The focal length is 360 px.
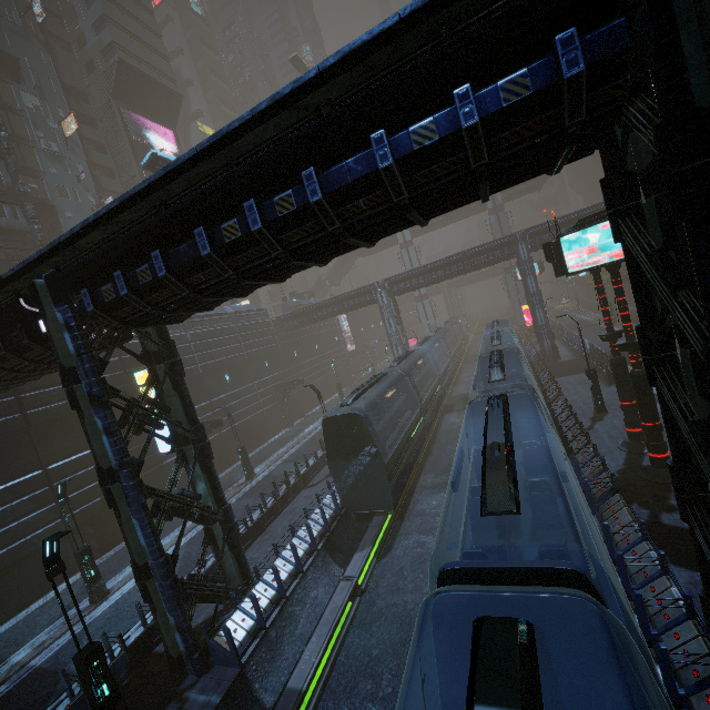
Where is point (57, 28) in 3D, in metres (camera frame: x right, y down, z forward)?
(-34.38, -37.70, 40.97)

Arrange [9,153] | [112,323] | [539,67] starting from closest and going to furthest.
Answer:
[539,67] → [112,323] → [9,153]

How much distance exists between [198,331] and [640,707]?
32.0 metres

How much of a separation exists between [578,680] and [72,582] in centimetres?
2354

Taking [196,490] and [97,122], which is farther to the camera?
[97,122]

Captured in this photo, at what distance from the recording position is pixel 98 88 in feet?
138

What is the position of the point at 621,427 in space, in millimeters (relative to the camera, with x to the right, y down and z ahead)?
(12800, 3486, 17031)

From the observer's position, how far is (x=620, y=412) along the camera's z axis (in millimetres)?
18641

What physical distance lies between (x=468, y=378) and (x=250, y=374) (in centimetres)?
2391

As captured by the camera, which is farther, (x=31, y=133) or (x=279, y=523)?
(x=31, y=133)

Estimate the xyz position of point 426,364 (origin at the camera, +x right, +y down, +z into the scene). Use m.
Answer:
(6.12, 0.81, 30.34)

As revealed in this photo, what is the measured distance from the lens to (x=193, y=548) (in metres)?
18.0

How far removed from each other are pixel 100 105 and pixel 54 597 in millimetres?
51055

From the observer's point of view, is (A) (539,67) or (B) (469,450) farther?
(B) (469,450)

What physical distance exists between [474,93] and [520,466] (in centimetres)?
926

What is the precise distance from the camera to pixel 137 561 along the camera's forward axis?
10258 millimetres

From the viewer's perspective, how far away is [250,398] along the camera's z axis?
34312mm

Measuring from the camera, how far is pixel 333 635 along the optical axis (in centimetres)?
1092

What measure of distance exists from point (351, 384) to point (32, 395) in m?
39.3

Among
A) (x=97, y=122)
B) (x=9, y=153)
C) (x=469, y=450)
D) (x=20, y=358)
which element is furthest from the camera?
(x=97, y=122)

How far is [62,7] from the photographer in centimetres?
4178

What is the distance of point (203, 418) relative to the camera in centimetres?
2888

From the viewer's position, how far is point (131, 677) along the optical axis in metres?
11.0
